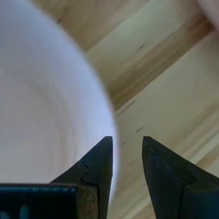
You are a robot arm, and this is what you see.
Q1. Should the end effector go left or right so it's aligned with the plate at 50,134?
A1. Left.

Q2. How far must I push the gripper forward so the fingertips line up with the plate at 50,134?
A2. 0.023 m.

